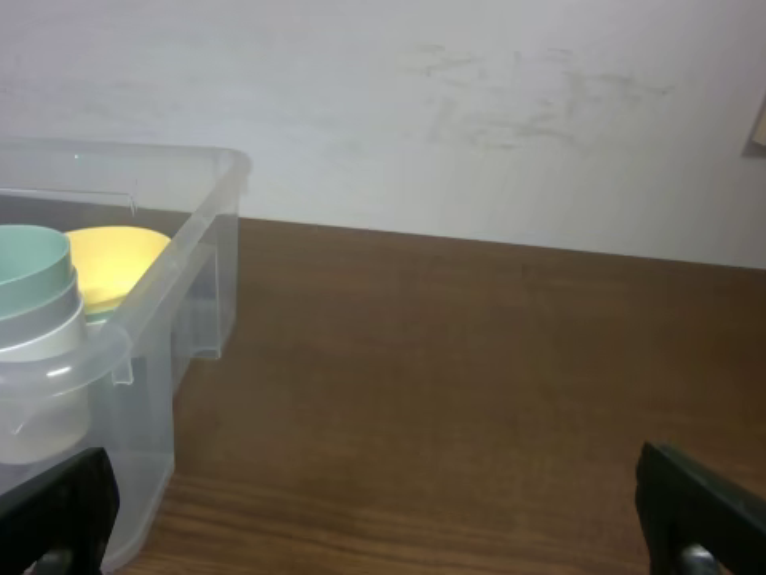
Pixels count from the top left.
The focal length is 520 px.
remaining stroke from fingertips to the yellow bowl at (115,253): 31 centimetres
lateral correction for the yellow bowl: Left
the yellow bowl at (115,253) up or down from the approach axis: Down
